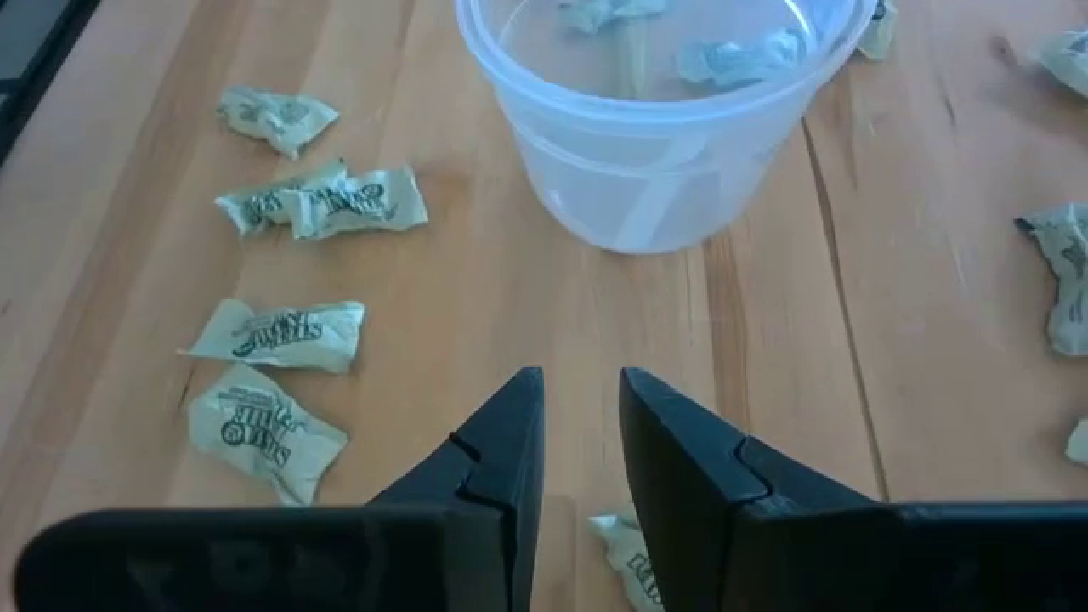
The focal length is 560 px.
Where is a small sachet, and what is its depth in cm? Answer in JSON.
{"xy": [371, 201], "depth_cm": 21.7}
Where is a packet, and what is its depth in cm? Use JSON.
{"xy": [250, 425], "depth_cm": 18.0}
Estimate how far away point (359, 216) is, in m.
0.213
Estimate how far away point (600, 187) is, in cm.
15.6
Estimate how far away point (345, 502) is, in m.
0.174
